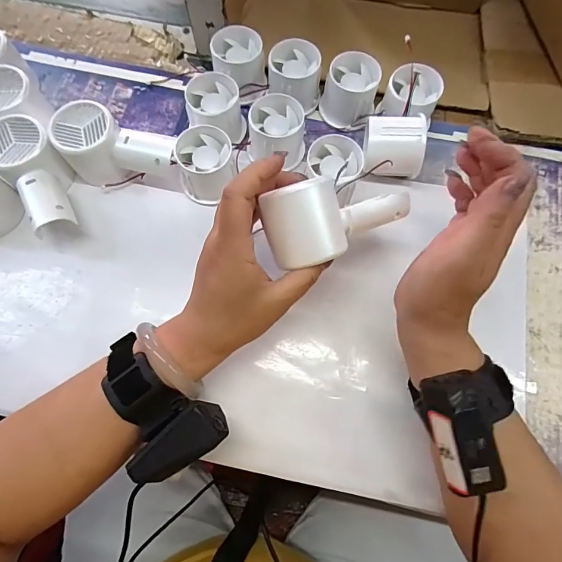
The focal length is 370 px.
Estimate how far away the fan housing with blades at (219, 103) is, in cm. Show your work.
Endpoints: (232, 78), (232, 143)
Physical span: about 6.4 cm
Span in pixels = 143 - 78 = 65 px
Distance from the camera = focal length * physical span / span in pixels = 370 * 6.4 / 65 = 36.4 cm
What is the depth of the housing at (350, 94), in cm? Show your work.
Endpoints: (360, 51), (339, 128)
Physical span: about 8.3 cm
Span in pixels = sqrt((360 - 339)^2 + (128 - 51)^2) = 80 px
Distance from the camera = focal length * physical span / span in pixels = 370 * 8.3 / 80 = 38.4 cm
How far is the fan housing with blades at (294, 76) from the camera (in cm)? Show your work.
Endpoints: (306, 40), (306, 114)
Physical span: about 7.7 cm
Span in pixels = 114 - 40 = 74 px
Distance from the camera = focal length * physical span / span in pixels = 370 * 7.7 / 74 = 38.5 cm
